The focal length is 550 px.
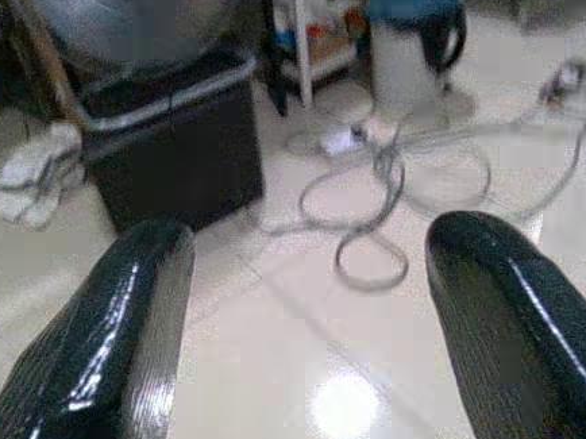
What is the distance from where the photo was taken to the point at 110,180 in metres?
1.070

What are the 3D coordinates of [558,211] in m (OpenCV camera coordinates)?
(0.577, -0.019, 1.237)

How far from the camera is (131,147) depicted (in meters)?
1.062

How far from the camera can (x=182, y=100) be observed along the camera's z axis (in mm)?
1109

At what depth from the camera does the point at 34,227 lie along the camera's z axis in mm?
1349

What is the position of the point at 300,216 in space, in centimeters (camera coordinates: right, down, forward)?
(1.5, -0.7, 129.3)

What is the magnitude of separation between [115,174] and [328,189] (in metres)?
0.520

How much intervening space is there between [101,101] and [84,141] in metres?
0.107

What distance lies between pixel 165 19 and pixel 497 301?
1.100 meters

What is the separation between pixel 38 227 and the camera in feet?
4.421

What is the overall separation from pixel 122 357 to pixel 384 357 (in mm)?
995

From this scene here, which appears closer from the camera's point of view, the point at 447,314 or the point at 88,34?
the point at 447,314

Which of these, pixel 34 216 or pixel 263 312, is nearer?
pixel 263 312

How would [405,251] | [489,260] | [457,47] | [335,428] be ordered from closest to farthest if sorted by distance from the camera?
[489,260]
[335,428]
[405,251]
[457,47]

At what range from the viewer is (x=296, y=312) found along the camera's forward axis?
109.6 cm

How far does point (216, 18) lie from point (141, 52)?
0.576ft

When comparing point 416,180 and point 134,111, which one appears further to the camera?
point 416,180

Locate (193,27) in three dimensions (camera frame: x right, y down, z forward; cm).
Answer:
(-20.5, -39.5, 110.8)

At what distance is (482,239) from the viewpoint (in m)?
0.088

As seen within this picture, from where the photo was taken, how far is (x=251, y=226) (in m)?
1.284

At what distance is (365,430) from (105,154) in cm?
67.6

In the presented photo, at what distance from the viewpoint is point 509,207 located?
125.7 cm

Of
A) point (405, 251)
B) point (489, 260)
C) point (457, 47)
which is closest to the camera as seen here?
point (489, 260)
